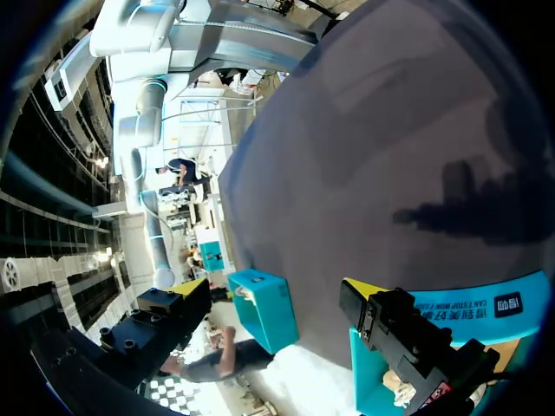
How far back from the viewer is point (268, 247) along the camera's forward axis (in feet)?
2.426

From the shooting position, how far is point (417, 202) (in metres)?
0.246

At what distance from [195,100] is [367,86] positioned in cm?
370.8

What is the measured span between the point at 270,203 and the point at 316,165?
0.882 feet

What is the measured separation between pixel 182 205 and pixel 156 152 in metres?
4.243

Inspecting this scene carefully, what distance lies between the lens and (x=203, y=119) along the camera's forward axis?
3212mm

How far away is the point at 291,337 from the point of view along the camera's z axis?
616mm

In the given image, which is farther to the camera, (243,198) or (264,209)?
(243,198)

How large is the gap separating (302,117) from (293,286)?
21.75 inches

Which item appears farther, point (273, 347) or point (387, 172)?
point (273, 347)

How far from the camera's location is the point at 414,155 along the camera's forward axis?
236 millimetres

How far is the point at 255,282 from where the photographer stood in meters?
0.692

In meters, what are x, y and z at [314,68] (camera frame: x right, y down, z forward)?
(0.103, -0.389, 0.375)

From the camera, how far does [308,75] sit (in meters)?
0.400

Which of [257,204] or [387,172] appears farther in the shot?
[257,204]

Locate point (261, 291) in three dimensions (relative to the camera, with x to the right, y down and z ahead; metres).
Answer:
(-0.052, 0.278, 0.597)

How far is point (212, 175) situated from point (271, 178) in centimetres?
348.6

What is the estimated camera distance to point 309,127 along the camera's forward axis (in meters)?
0.444

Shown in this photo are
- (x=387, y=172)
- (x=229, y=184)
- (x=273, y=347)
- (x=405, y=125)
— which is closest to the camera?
(x=405, y=125)

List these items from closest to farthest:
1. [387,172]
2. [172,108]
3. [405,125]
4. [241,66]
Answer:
1. [405,125]
2. [387,172]
3. [241,66]
4. [172,108]

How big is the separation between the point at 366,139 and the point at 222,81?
2708mm

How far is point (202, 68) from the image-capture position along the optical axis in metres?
0.577

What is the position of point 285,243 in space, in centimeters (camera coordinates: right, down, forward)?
(3.2, 10.9, 62.2)
